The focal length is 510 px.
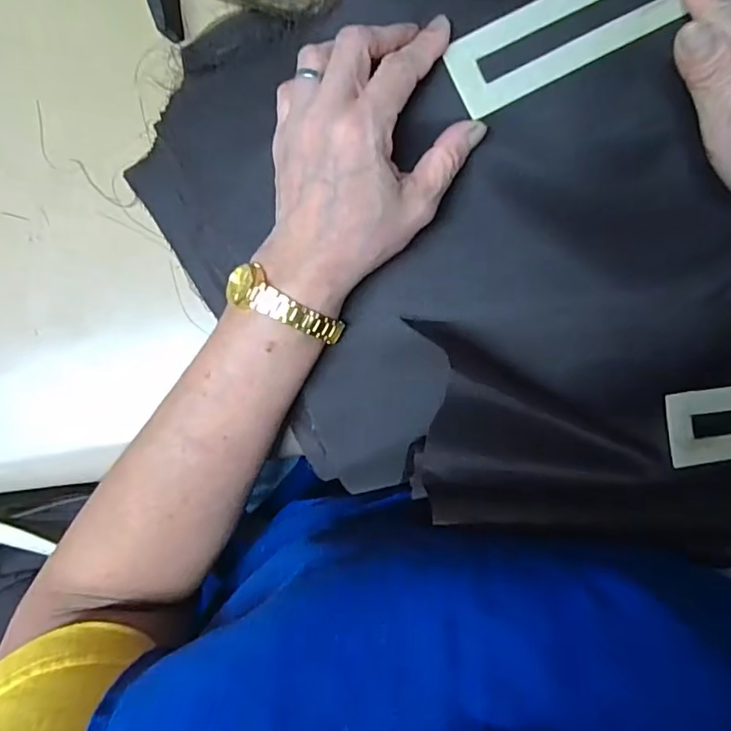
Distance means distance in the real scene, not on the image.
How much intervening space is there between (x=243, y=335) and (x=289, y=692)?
0.155 metres

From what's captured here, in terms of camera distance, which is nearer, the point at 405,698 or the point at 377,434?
the point at 405,698

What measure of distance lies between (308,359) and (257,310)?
0.038 m

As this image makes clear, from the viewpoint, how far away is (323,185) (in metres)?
0.240

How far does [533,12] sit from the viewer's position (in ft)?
0.804

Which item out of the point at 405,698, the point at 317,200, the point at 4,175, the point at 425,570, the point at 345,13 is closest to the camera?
the point at 405,698

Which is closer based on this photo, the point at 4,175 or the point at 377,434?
the point at 377,434

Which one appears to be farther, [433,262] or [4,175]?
[4,175]

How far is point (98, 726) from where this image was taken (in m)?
0.178

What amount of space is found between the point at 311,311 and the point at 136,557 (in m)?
0.148

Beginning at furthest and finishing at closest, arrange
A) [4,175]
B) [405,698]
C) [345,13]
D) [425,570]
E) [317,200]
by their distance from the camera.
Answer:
[4,175] > [345,13] > [317,200] > [425,570] > [405,698]

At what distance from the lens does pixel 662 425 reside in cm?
29.2

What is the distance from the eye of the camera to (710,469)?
296mm

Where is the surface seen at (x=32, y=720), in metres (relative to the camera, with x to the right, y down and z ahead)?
(-0.121, 0.127, 0.212)

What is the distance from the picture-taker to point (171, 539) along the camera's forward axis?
0.910ft

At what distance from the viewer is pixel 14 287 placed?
1.122ft

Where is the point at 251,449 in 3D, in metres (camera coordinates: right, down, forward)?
(-0.060, 0.042, 0.284)

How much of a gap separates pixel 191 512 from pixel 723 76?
33.6 cm

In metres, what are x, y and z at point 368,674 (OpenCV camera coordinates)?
(0.002, 0.100, 0.183)

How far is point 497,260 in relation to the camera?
0.939ft

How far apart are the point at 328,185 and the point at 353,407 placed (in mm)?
123

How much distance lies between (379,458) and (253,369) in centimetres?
8.9

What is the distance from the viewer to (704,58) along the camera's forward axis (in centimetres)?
21.0
